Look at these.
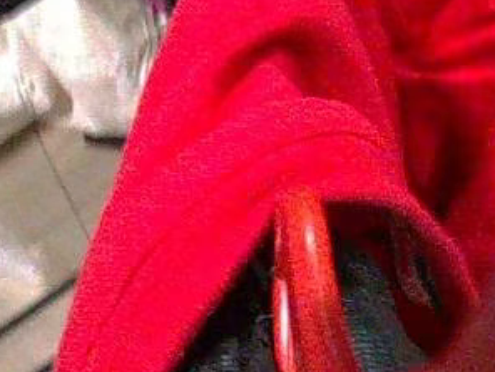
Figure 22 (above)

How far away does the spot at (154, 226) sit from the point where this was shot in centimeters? 7.8 centimetres.
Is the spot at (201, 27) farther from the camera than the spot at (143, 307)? Yes.
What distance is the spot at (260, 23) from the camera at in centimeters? 11.1 centimetres.
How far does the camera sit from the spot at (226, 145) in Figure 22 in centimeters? 8.3 centimetres.
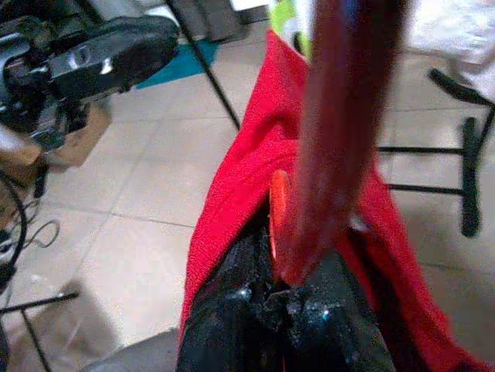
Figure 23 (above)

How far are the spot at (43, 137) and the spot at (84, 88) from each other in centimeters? 3.6 centimetres.
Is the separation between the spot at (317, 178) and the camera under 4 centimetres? No.
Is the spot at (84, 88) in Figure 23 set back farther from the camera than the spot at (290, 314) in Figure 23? Yes.
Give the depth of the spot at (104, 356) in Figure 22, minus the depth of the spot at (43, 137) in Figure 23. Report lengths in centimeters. -9.7 centimetres.
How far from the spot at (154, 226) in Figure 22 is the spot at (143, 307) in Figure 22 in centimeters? 1.0 centimetres.
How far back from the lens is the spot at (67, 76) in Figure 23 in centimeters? 15.2 centimetres.
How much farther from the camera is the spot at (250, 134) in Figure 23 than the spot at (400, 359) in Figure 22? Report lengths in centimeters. 5.0 centimetres.
